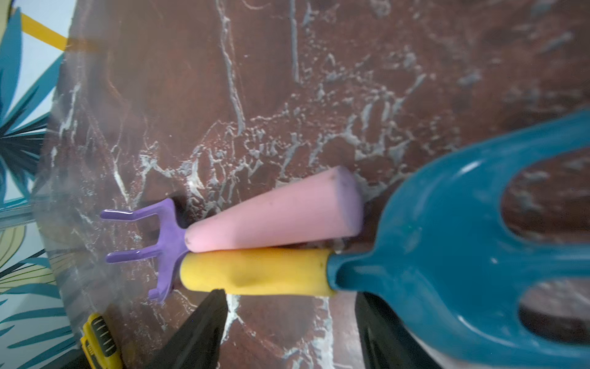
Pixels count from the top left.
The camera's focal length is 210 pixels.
the spot at (266, 284) depth estimate = 96 millimeters
the spot at (199, 266) depth value = 118 millimeters
distance camera to the spot at (352, 40) = 83 millimeters
the spot at (90, 75) z-depth = 209 millimeters
estimated depth of the spot at (513, 305) = 66 millimeters
